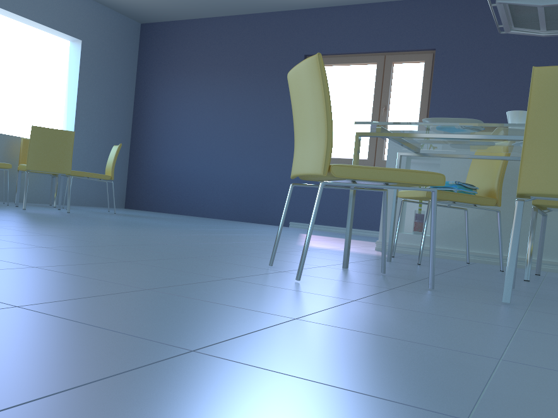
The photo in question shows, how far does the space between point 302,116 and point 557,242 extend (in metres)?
2.06

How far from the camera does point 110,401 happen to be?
59 cm

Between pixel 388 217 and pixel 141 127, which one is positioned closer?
pixel 388 217

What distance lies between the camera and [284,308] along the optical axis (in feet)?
4.06

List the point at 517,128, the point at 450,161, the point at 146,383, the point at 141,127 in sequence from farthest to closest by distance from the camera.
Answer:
1. the point at 141,127
2. the point at 450,161
3. the point at 517,128
4. the point at 146,383

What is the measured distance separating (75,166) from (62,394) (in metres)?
6.59

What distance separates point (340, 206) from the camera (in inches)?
242

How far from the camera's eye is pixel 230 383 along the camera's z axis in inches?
27.1

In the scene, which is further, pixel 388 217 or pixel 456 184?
pixel 388 217

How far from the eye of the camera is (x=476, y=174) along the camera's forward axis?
10.2 ft

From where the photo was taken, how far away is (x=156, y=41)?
7.42 metres

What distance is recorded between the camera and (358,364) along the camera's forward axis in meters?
0.83

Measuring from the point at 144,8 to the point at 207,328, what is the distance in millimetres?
6702

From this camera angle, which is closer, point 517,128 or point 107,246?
point 517,128

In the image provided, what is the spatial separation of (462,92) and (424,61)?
543 millimetres

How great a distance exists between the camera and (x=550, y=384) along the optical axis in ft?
2.72

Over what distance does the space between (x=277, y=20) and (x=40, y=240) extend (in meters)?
5.06

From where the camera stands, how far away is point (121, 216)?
199 inches

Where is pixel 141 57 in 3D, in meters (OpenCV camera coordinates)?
(-1.84, -2.04, 7.52)

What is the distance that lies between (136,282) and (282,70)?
5.45 m

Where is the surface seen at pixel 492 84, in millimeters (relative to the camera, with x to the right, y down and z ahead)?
(2064, -1210, 5485)

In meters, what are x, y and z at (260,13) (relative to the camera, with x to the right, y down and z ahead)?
(-0.22, -2.33, 6.71)

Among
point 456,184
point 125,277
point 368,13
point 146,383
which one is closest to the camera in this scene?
point 146,383
